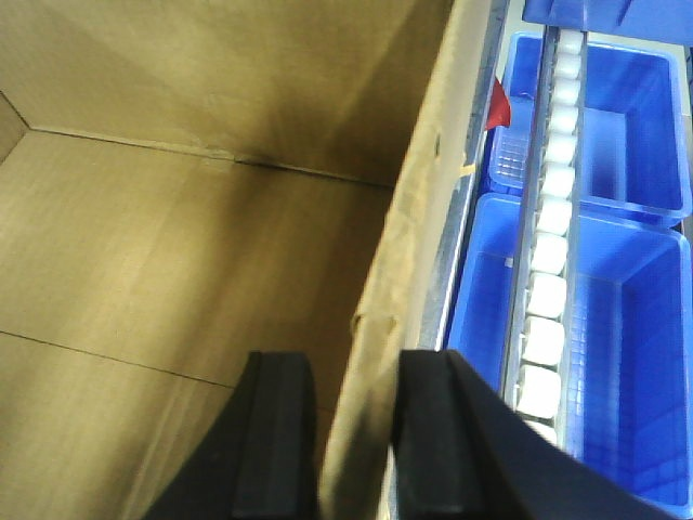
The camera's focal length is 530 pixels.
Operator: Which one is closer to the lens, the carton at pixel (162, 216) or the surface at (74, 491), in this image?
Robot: surface at (74, 491)
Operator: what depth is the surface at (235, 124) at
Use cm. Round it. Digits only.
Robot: 34
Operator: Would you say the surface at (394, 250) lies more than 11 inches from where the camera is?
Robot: nope
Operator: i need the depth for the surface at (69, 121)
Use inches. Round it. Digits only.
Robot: 15
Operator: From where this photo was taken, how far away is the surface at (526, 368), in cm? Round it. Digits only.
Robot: 34
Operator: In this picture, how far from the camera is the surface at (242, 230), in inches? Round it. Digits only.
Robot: 13
